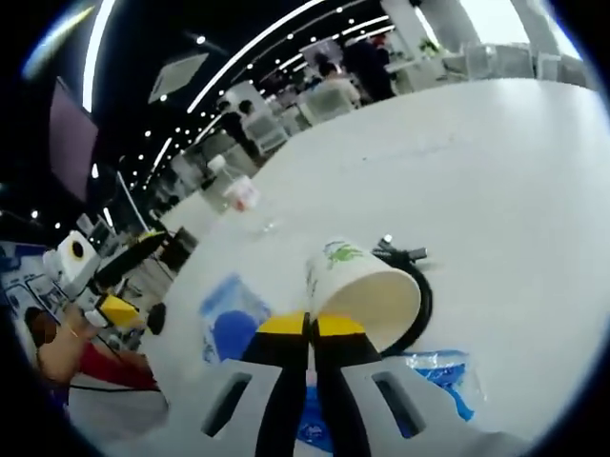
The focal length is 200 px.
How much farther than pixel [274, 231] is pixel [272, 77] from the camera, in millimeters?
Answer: 2339
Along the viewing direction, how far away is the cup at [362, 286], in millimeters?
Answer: 97
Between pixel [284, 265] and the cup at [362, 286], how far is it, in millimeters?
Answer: 211
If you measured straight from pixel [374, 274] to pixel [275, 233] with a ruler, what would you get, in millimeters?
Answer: 297
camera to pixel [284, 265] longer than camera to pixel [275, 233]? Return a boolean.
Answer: false
